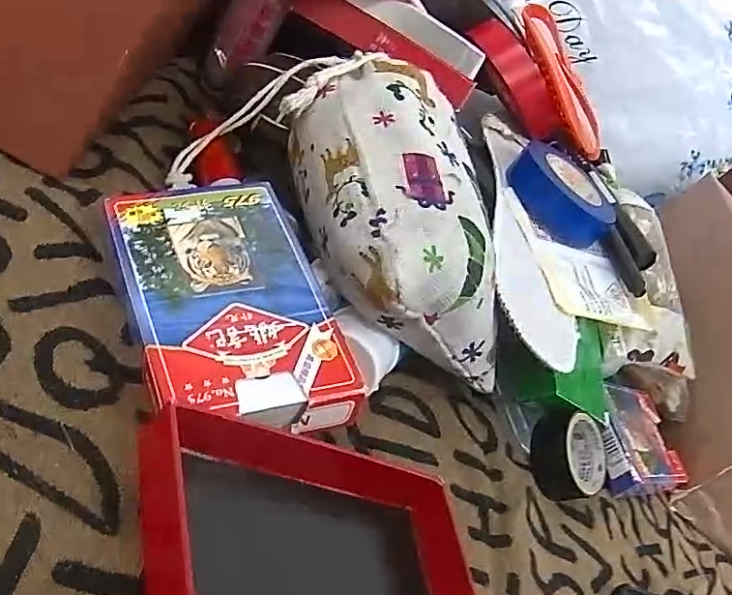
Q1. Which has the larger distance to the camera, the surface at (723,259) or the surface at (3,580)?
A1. Checking the surface at (723,259) against the surface at (3,580), the farther from the camera turns out to be the surface at (723,259).

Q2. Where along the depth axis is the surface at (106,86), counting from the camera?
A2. The distance from the camera to the surface at (106,86) is 22 cm.

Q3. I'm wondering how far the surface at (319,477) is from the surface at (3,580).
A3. As the crow flies, the surface at (3,580) to the surface at (319,477) is 10 cm.

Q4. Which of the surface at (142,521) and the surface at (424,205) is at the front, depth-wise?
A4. Comparing how far the surface at (142,521) and the surface at (424,205) are from the camera, the nearer is the surface at (142,521).

